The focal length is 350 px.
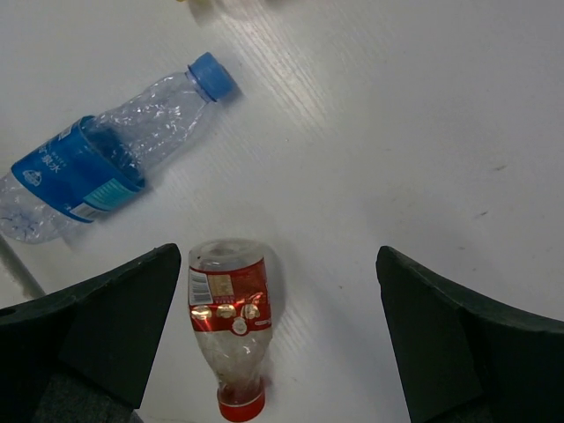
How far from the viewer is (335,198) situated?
27.8 cm

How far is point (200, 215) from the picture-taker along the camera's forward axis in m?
0.300

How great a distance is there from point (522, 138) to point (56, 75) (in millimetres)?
386

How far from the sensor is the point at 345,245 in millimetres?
281

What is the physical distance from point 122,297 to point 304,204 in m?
0.194

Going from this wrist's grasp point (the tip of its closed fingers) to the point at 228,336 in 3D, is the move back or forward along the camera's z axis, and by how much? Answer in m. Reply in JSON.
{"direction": "forward", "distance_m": 0.115}

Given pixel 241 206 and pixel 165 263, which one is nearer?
pixel 165 263

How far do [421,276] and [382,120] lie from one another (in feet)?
0.598

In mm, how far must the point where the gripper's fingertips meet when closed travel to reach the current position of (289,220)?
138

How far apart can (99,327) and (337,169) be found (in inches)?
8.40

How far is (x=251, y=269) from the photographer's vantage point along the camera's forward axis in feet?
0.834

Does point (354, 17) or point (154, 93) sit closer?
point (354, 17)

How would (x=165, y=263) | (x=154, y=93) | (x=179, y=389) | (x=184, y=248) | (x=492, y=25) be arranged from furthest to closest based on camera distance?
(x=179, y=389)
(x=184, y=248)
(x=154, y=93)
(x=492, y=25)
(x=165, y=263)

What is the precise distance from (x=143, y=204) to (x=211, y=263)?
4.10 inches

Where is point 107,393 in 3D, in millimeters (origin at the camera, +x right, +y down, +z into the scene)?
(-50, 51, 94)

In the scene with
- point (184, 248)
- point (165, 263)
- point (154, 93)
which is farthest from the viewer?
point (184, 248)

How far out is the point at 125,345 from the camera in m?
0.104

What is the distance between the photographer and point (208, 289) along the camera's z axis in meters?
0.256

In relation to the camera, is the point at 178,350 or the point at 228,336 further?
the point at 178,350

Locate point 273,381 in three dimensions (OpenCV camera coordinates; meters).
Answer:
(-0.015, 0.156, 0.311)

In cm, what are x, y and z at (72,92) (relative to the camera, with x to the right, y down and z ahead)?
(-19.3, -10.3, 30.4)

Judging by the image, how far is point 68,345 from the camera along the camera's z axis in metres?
0.077

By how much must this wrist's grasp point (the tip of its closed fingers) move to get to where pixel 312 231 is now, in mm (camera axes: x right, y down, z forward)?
(24, -1, 135)

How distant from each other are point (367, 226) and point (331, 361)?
123 mm

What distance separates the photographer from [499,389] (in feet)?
0.208

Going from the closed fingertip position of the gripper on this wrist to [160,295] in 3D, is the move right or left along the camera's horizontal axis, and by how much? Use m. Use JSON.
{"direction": "left", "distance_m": 0.043}

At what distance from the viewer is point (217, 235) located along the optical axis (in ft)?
0.984
